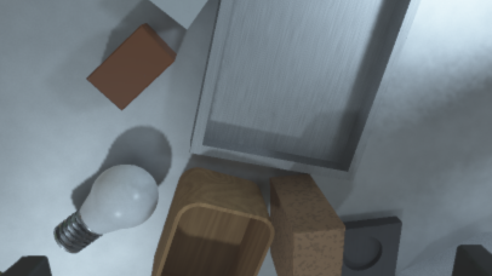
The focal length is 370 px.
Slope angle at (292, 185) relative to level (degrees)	90
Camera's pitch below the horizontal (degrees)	69
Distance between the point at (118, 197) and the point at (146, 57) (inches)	3.7
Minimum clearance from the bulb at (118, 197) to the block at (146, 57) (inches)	1.7
